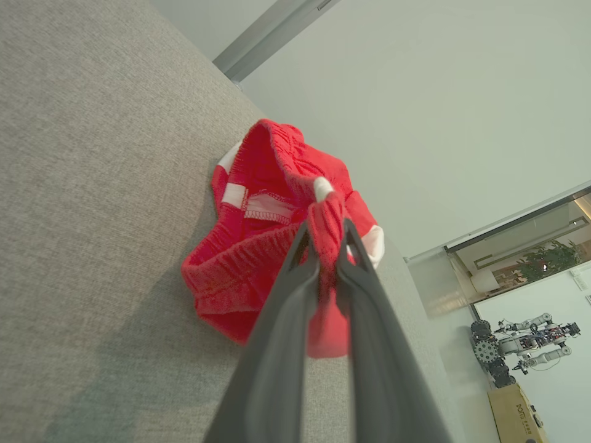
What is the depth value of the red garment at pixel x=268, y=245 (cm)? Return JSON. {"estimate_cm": 13.6}
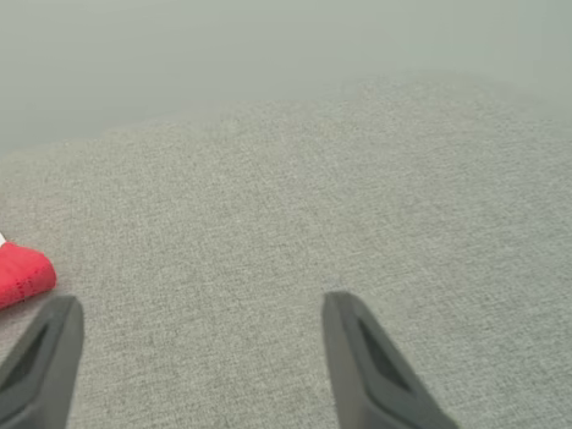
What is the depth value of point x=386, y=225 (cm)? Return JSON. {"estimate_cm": 30.5}
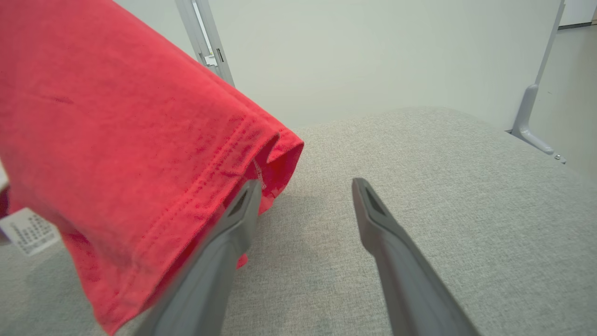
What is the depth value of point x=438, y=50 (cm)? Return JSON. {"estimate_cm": 64.6}
